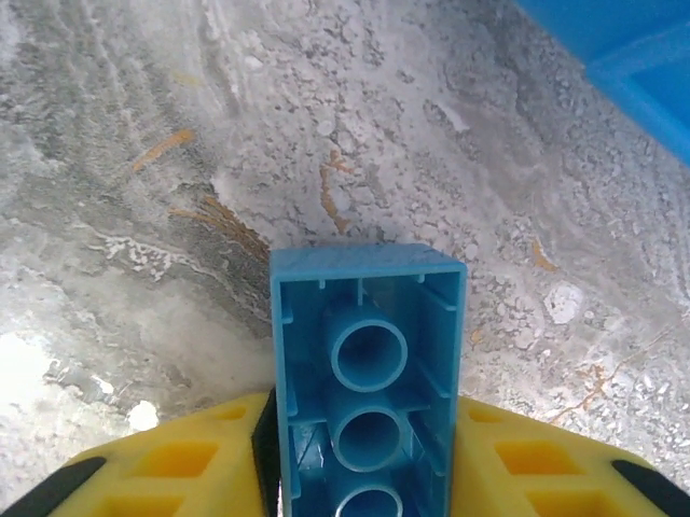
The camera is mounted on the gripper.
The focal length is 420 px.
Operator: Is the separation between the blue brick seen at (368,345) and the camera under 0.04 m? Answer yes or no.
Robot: no
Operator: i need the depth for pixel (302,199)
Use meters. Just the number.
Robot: 0.085
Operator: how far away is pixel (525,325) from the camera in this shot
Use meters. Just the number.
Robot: 0.102
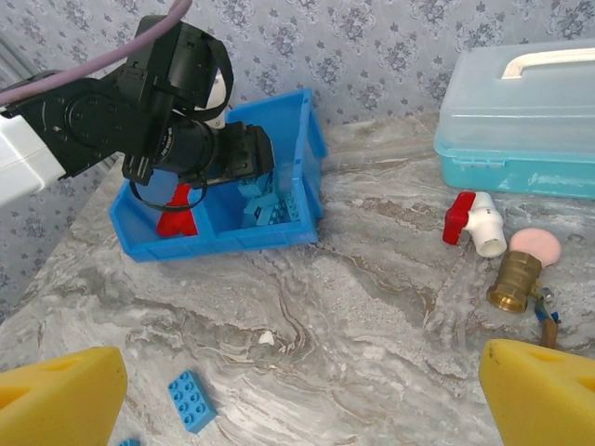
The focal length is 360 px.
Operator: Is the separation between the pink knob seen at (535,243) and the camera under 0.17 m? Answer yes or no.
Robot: no
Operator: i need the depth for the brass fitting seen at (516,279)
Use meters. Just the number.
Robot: 0.363
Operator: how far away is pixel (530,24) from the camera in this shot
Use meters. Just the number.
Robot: 0.496
